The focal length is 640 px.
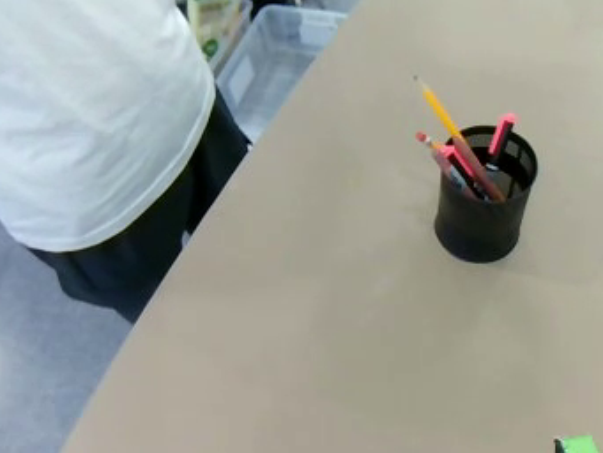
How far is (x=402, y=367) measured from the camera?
0.53 meters

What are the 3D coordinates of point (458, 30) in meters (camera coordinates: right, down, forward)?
(0.189, -0.245, 0.754)

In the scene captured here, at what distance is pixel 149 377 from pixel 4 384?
4.284 ft

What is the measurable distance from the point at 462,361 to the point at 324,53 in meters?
0.41

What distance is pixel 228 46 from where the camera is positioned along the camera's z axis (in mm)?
1959

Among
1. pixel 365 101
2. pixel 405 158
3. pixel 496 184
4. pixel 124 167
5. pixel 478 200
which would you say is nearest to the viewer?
pixel 478 200

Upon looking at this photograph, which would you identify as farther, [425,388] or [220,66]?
[220,66]

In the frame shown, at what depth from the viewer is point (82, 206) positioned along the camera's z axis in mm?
747

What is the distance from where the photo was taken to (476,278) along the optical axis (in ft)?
1.87

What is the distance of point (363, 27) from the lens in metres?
0.77

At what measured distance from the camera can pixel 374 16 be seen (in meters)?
0.78

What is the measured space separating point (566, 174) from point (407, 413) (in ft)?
0.99

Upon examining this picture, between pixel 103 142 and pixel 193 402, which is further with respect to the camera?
pixel 103 142

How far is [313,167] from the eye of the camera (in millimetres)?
660

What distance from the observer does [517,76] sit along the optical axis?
701 mm

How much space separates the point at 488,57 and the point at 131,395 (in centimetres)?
54.2

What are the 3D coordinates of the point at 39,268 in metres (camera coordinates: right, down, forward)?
(-0.787, 0.111, 1.817)

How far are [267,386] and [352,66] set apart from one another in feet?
1.28

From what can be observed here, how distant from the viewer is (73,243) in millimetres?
787

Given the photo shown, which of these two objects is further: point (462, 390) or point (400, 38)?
point (400, 38)

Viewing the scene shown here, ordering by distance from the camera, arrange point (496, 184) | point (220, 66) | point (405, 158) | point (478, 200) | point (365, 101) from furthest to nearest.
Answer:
1. point (220, 66)
2. point (365, 101)
3. point (405, 158)
4. point (496, 184)
5. point (478, 200)

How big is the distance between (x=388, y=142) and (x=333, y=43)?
172 millimetres

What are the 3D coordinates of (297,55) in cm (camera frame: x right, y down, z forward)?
(-1.9, -56.4, 207.4)
